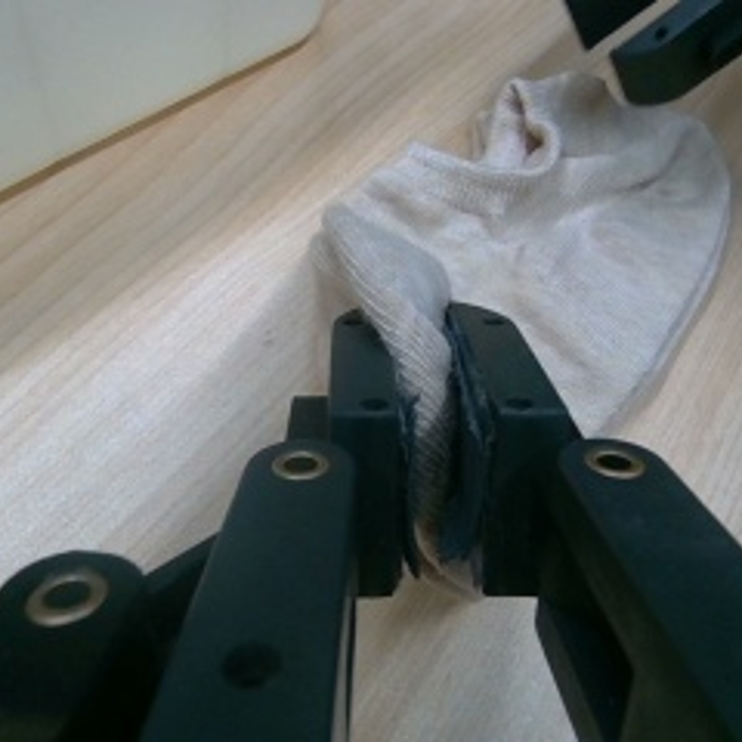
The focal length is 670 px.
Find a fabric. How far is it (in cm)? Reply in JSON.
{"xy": [561, 230], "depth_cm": 18.3}
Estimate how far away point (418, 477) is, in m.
0.097
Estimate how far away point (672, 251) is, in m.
0.186
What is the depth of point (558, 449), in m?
0.080
